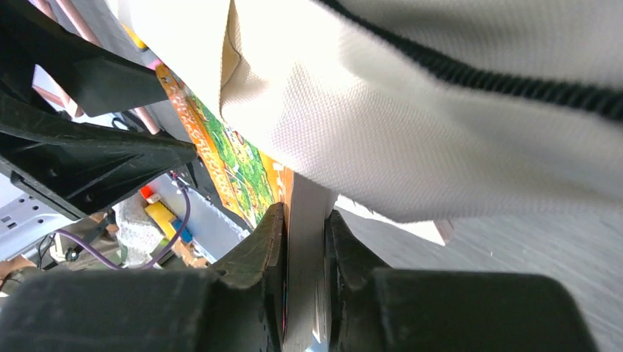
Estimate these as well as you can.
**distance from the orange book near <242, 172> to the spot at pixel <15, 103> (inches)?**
Going straight from the orange book near <242, 172> to the spot at pixel <15, 103> covers 4.7 inches.

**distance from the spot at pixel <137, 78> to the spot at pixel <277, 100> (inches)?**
Going straight from the spot at pixel <137, 78> to the spot at pixel <277, 100> covers 7.5 inches.

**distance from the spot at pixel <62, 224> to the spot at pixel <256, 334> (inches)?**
Going straight from the spot at pixel <62, 224> to the spot at pixel <256, 334> covers 19.4 inches.

